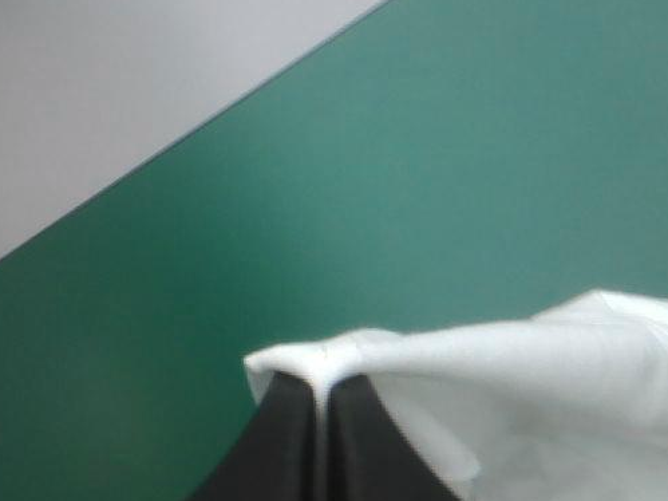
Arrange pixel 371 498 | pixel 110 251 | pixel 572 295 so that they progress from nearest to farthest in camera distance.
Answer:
pixel 371 498, pixel 572 295, pixel 110 251

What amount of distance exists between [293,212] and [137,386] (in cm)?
15.3

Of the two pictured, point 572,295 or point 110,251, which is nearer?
point 572,295

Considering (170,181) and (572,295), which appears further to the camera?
(170,181)

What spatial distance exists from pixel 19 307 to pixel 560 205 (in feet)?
1.243

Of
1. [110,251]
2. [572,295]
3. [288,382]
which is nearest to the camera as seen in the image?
[288,382]

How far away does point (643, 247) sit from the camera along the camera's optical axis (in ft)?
1.236

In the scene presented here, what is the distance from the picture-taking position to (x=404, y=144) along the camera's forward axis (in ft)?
1.455

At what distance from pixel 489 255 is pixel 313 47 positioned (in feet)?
0.705

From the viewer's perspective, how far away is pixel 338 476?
0.093m

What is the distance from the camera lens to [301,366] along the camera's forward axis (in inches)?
4.38

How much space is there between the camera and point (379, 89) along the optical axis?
0.466m

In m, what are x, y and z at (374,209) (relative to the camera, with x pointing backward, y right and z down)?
(-0.432, 0.026, -0.027)

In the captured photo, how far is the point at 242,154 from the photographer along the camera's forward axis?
477 millimetres

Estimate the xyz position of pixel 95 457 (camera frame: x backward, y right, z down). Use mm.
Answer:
(-421, -151, 131)

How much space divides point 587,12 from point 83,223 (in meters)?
0.383

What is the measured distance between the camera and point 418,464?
0.085 metres

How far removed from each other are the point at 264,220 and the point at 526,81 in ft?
0.643

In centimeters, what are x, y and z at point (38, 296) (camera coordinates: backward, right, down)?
(-48.0, -21.5, 3.4)

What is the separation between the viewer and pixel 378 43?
481 mm

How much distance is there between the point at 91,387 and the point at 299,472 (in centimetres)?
39.4

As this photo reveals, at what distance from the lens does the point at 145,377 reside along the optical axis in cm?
43.2
